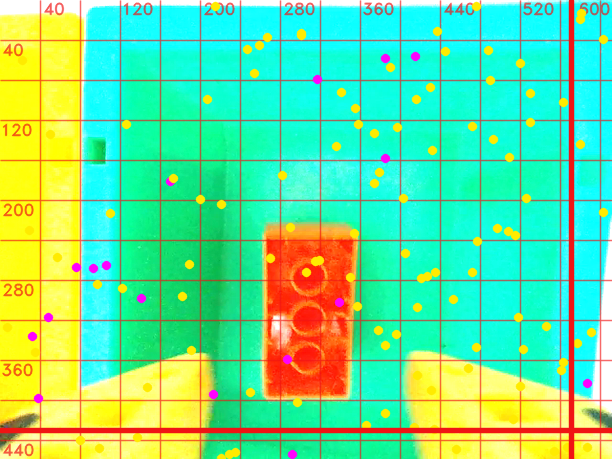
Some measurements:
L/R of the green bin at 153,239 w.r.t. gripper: left
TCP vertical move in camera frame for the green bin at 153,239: up
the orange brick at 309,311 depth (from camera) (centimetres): 12.0
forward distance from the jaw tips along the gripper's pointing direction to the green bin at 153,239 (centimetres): 2.8
